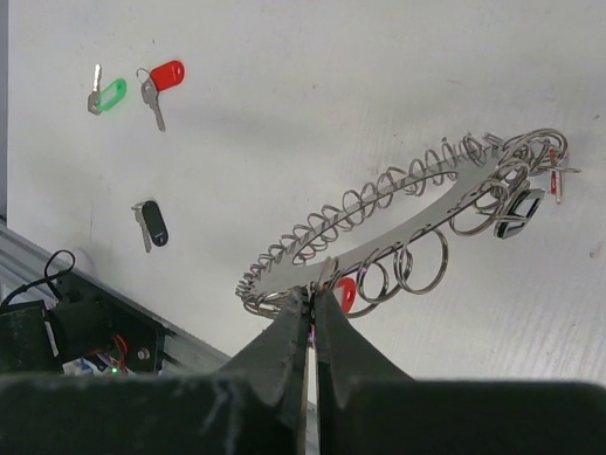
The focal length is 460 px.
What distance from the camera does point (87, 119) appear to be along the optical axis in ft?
1.719

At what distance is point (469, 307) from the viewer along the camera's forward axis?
0.298m

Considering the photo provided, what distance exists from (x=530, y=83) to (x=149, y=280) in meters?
0.399

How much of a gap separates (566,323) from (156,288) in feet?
1.256

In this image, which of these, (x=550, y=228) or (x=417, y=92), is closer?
(x=550, y=228)

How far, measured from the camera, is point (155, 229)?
1.543ft

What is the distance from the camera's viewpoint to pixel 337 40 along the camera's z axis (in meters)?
0.335

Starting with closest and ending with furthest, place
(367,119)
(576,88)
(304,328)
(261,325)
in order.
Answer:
(304,328), (576,88), (367,119), (261,325)

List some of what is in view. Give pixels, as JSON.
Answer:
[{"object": "wide flat grey metal keyring", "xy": [468, 176]}]

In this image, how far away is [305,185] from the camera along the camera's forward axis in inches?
14.29

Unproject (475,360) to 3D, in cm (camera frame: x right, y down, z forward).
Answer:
(11.6, 9.0, 29.9)

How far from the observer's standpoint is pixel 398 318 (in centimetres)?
32.8

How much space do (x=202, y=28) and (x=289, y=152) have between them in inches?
5.71

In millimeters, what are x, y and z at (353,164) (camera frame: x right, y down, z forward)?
(38, -46, 337)

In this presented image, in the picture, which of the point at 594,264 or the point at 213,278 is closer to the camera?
the point at 594,264

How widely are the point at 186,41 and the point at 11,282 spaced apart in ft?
1.592

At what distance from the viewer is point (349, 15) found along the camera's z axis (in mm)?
328

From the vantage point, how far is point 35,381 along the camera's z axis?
3.5 centimetres
